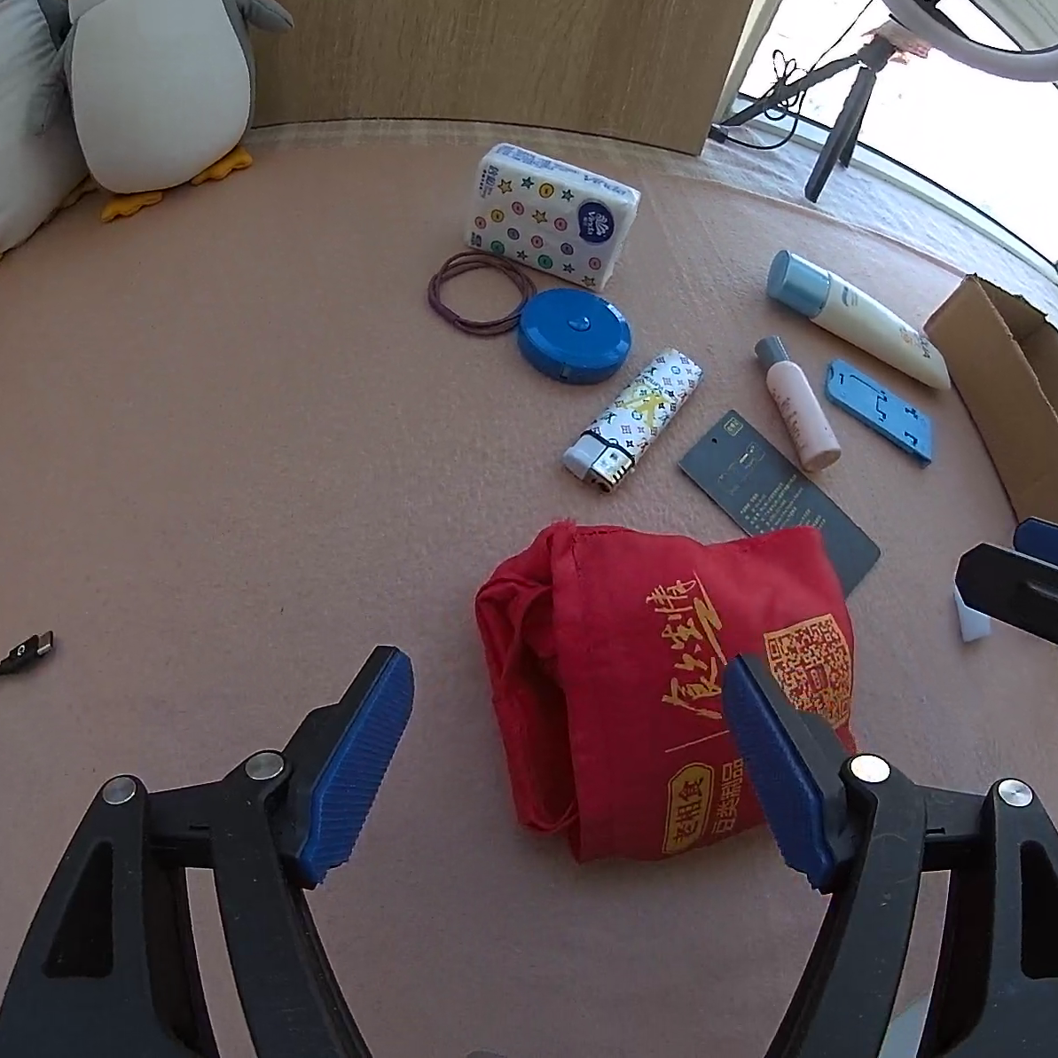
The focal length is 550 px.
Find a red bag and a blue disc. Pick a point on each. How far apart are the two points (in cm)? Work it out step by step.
Red bag: at (611, 631), depth ≈ 13.7 cm
Blue disc: at (572, 335), depth ≈ 22.1 cm
Gap across the image ≈ 10.5 cm
Depth gap = 22.1 - 13.7 = 8.4 cm
Distance = √(gap across the image² + depth gap²) = √(10.5² + 8.4²) = 13.4 cm
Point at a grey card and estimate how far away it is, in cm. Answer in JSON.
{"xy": [734, 463], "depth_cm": 22.7}
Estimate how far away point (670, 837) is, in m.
0.132
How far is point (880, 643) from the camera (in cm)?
20.5
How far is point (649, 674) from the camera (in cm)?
13.4
